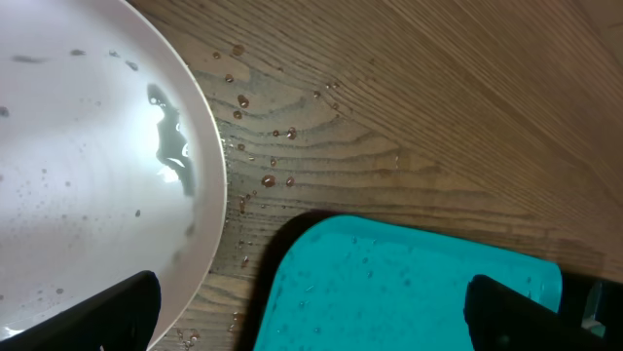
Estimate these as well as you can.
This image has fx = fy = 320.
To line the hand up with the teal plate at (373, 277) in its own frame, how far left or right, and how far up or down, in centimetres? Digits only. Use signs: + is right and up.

[4.8, -10.8]

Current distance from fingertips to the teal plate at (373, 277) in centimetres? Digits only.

16.6

